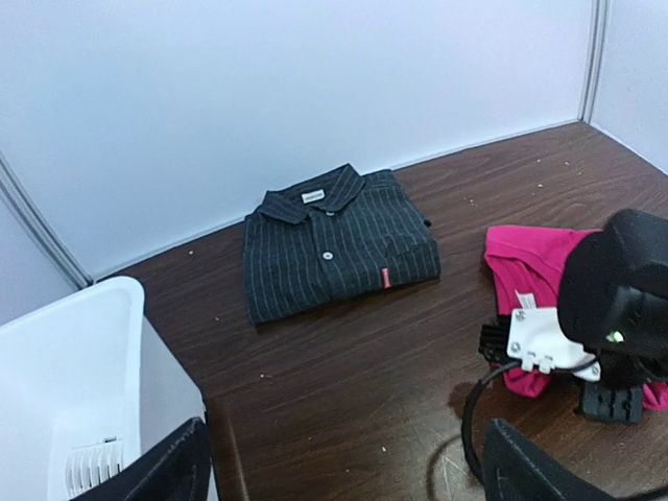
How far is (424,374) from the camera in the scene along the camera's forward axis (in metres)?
0.337

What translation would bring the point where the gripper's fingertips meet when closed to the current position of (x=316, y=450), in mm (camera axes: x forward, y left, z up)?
(205, 26, -125)

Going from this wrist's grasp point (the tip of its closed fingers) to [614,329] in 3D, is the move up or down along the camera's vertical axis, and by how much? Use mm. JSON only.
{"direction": "up", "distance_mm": 23}

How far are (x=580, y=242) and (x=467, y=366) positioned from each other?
21.4cm

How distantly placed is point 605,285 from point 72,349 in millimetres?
421

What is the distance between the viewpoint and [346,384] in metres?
0.344

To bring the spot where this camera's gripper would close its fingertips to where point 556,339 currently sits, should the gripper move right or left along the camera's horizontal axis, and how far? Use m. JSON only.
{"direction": "right", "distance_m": 0.144}

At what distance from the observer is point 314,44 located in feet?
1.462

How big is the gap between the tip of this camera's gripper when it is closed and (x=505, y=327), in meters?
0.188

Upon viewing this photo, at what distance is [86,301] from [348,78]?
1.525 feet

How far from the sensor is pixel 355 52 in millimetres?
471

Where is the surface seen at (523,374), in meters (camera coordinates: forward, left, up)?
(0.288, -0.169, -0.106)

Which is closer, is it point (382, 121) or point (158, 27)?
point (158, 27)

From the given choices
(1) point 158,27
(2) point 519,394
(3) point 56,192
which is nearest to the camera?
(2) point 519,394

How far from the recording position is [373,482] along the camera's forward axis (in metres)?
0.269

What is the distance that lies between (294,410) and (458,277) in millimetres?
248

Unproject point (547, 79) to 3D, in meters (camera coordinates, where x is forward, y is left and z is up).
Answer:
(0.595, -0.438, 0.388)

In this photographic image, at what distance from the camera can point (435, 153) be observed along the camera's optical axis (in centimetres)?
62.4

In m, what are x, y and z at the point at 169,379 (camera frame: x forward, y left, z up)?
(0.265, 0.148, -0.101)

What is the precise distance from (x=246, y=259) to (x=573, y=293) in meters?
0.388

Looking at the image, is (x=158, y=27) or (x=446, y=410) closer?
(x=446, y=410)

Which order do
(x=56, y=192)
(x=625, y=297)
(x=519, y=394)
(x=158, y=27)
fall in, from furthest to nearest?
(x=56, y=192) → (x=158, y=27) → (x=519, y=394) → (x=625, y=297)

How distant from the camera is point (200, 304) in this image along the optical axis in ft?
1.481

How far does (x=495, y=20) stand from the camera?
483 millimetres

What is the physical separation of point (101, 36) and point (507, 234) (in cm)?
60.7

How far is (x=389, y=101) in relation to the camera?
0.544 metres

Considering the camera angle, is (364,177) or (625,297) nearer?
(625,297)
